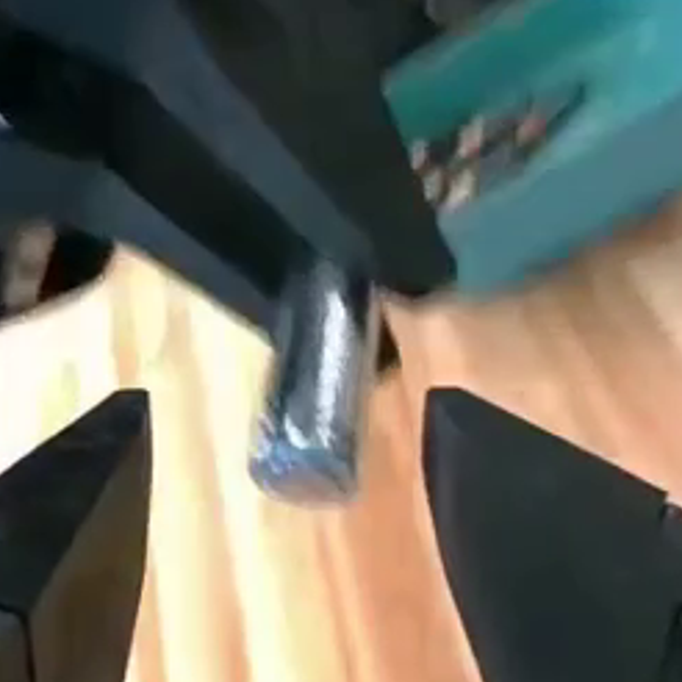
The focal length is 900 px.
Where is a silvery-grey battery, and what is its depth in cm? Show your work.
Pixel: (328, 320)
Edges: (271, 374), (369, 393)
Size in pixels = sqrt((369 - 271)^2 + (393 - 374)^2) = 100 px
Actual size ≈ 1.3 cm
Depth = focal length * actual size / size in pixels = 900 * 1.3 / 100 = 11.7 cm
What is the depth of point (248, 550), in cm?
43.1
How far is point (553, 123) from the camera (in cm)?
48.3
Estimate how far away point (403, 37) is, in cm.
53.7
